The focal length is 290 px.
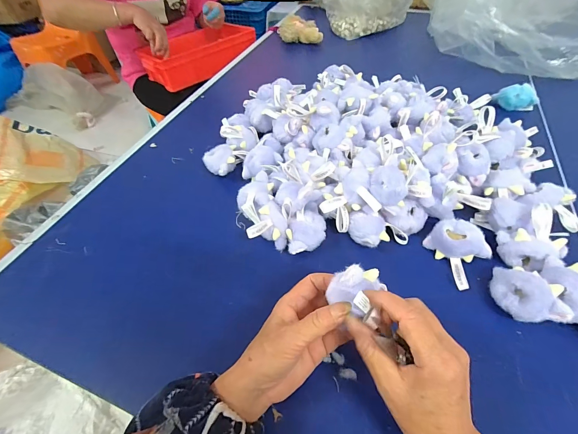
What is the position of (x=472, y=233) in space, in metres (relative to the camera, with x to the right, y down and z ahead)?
(0.229, 0.021, 0.360)

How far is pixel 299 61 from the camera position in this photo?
900 millimetres

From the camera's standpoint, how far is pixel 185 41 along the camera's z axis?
3.629ft

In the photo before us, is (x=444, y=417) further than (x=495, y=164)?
No

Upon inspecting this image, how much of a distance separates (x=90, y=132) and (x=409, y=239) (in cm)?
180.9

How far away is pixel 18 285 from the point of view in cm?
39.0

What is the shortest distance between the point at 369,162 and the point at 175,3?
109.0cm

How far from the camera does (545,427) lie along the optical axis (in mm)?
268

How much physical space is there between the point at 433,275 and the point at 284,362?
23.9 cm

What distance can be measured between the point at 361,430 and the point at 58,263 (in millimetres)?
442

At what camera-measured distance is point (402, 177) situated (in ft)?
1.213

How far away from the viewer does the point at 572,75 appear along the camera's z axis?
62.6 cm

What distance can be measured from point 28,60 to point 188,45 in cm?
122.8

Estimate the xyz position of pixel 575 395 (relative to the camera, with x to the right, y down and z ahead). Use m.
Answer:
(0.281, 0.175, 0.282)

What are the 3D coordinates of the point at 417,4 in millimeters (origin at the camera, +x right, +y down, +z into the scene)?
(490, -806, 1094)

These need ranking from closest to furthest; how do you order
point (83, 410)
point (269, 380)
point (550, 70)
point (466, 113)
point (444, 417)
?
1. point (444, 417)
2. point (269, 380)
3. point (466, 113)
4. point (550, 70)
5. point (83, 410)

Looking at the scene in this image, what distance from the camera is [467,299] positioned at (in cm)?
34.7

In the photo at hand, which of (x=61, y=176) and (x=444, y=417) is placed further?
(x=61, y=176)

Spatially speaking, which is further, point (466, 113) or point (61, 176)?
point (61, 176)

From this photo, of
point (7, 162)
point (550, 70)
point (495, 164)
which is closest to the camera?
point (495, 164)

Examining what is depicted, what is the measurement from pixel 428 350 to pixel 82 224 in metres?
0.490

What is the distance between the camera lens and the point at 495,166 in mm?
442

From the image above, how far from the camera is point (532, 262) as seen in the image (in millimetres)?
358
